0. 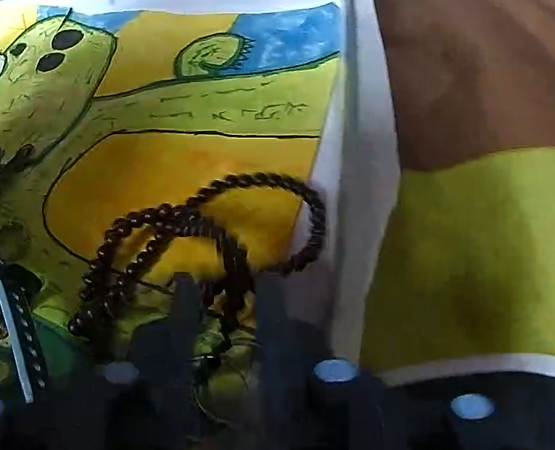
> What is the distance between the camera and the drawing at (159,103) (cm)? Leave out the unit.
20.9
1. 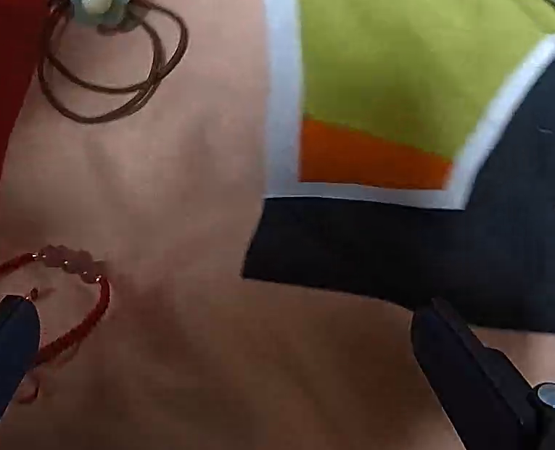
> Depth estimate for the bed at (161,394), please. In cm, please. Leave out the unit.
12.3
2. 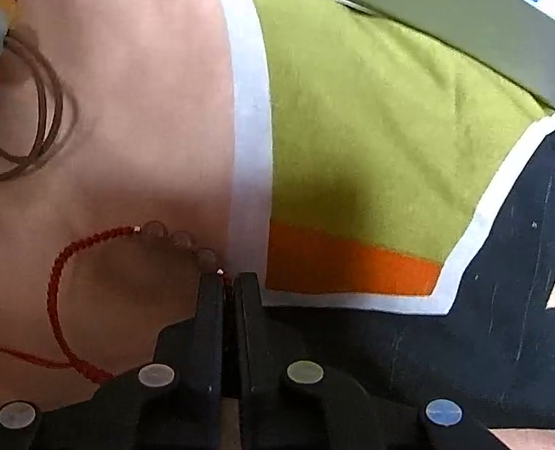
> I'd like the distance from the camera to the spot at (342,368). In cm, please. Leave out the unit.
11.9
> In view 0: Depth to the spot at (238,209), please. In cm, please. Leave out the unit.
17.4
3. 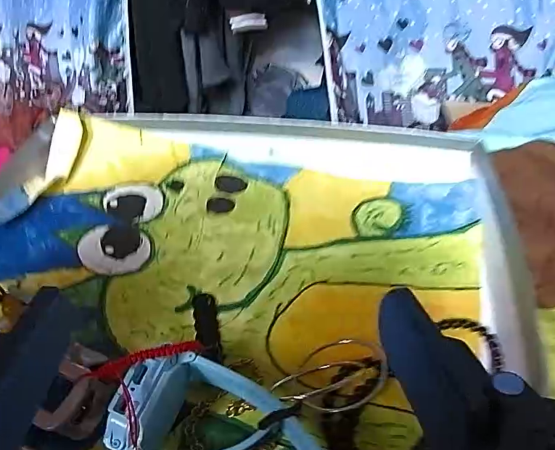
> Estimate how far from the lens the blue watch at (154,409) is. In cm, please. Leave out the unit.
16.6
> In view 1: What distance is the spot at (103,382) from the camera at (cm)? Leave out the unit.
12.1
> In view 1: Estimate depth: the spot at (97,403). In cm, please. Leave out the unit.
11.7
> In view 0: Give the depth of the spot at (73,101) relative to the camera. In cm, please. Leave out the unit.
21.8
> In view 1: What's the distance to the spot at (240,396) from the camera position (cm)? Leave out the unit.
12.7
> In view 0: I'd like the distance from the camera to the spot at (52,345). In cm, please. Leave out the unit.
14.6
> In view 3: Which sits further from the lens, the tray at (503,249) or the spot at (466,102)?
spot at (466,102)
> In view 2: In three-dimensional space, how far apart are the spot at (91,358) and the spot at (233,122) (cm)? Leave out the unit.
8.2
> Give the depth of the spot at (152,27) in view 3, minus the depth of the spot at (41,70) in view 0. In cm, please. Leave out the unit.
62.4
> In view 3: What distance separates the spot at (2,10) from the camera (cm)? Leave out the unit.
89.5
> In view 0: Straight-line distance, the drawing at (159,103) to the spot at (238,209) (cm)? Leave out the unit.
7.7
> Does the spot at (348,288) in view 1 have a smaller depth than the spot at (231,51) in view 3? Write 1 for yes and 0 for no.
1
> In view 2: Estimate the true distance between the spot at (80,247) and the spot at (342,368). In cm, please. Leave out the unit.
8.2
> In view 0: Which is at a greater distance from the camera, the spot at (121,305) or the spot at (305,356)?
spot at (121,305)
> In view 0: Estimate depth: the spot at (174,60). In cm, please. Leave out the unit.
22.5
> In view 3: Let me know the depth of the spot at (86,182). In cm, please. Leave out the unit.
32.8
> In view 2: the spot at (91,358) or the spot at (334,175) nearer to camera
spot at (91,358)
